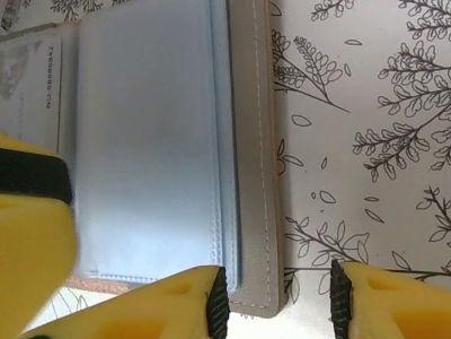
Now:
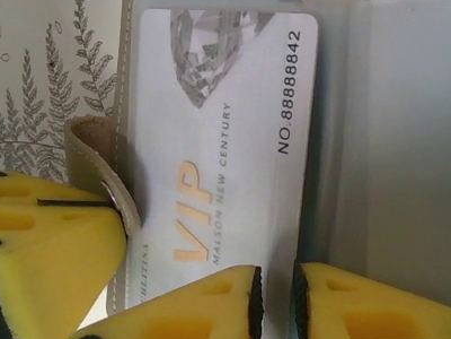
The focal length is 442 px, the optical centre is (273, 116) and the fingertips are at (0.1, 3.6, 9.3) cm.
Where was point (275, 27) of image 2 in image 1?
[42, 48]
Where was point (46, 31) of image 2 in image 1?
out of view
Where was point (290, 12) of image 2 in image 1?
[49, 39]
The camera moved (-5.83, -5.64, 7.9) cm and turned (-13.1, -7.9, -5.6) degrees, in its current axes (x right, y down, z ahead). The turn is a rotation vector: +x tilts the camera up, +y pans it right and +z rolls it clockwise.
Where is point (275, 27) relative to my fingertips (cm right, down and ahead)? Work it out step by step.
Match in image 1: (42, 48)
Lens distortion: small
Corrected for the turn = (42, 48) rotated by (13.1, 7.9, 5.6) degrees = (115, -74)
Shift in x = 115 − 275 = -160 px
Pixels from centre = 115 − 273 = -158 px
Depth = (focal length × move right − pixels from centre × move ahead) ÷ shift = (442 × (-5.83) − (-158) × 7.9) ÷ (-160) = (-2576.86 − (-1248.2)) ÷ (-160) = -1328.66 ÷ (-160) = 8.3 cm
Right of the camera = (x − centre x) × depth ÷ focal length = (275 − 273) × 8.3 ÷ 442 = 0.0 cm
Down from the camera = (y − centre y) × depth ÷ focal length = (27 − 116) × 8.3 ÷ 442 = -1.7 cm
From the fingertips = (right, down, depth) − fingertips = (0.0, -1.7, 8.3) − (0.1, 3.6, 9.3) = (-0.1, -5.3, -1.0) cm
Between the fingers? no
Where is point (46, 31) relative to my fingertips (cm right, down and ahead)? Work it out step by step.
Match in image 1: out of view, so can't triangulate
Depth ≈ 15.4 cm
Right of the camera = (x − centre x) × depth ÷ focal length = (46 − 273) × 15.4 ÷ 442 = -7.9 cm
Down from the camera = (y − centre y) × depth ÷ focal length = (31 − 116) × 15.4 ÷ 442 = -3.0 cm
From the fingertips = (right, down, depth) − fingertips = (-7.9, -3.0, 15.4) − (0.1, 3.6, 9.3) = (-8.0, -6.6, 6.1) cm
Between the fingers? no
